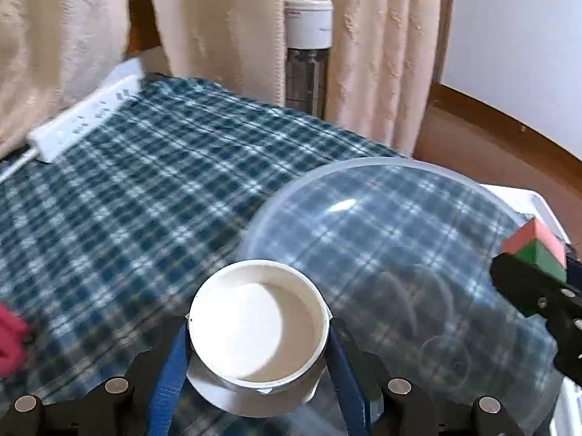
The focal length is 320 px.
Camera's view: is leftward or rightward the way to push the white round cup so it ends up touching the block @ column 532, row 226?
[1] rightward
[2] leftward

[1]

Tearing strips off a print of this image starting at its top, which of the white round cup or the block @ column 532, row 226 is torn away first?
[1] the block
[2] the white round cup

[1]

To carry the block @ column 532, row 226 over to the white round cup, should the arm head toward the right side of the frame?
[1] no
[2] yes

[1]

